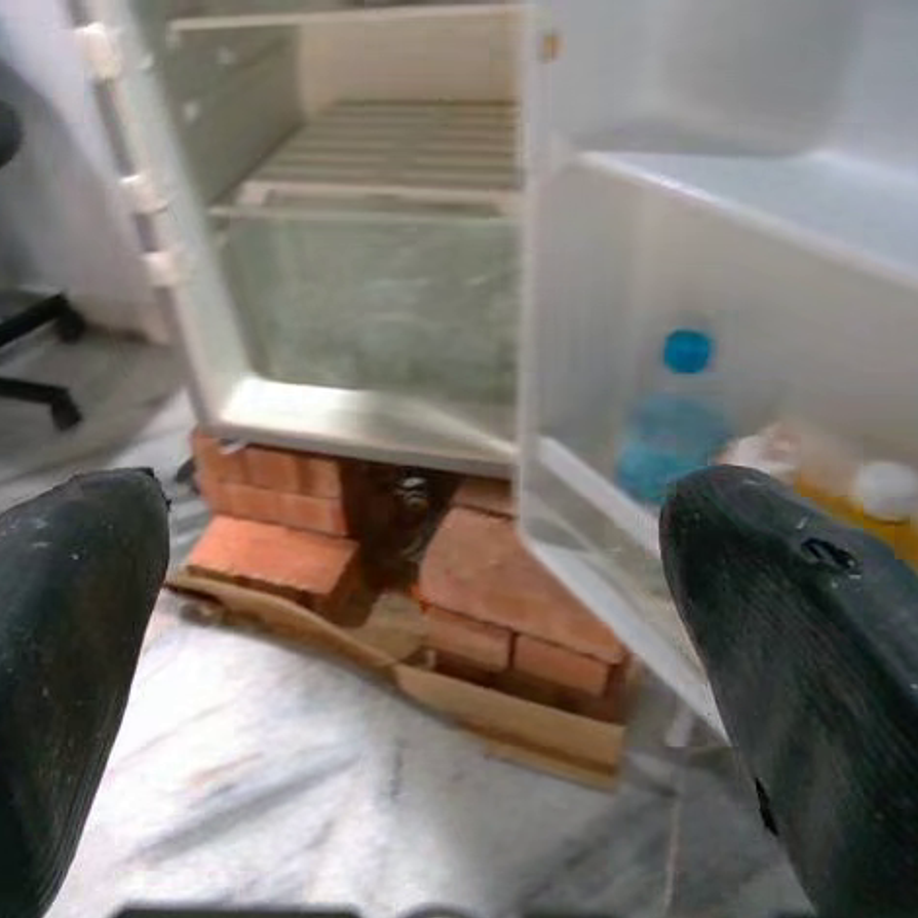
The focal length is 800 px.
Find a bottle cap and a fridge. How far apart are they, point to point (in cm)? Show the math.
Bottle cap: pixel (885, 490), depth ≈ 40.7 cm
Fridge: pixel (297, 133), depth ≈ 92.1 cm
Gap across the image ≈ 52.6 cm
Depth gap = 92.1 − 40.7 = 51.4 cm
Distance = √(gap across the image² + depth gap²) = √(52.6² + 51.4²) = 73.5 cm
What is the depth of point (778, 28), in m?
0.385
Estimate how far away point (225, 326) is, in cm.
90.6
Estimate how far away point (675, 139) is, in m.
0.437
